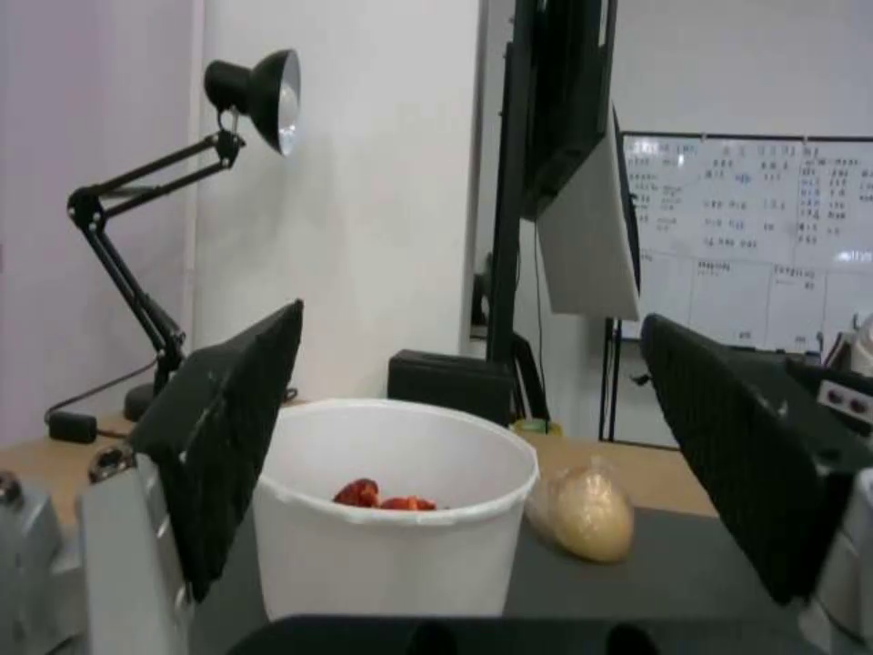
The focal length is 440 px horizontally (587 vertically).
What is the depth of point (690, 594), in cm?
38.7
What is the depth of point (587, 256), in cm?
188.6
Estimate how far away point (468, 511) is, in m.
0.25
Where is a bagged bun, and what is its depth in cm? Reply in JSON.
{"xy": [587, 510], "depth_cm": 42.4}
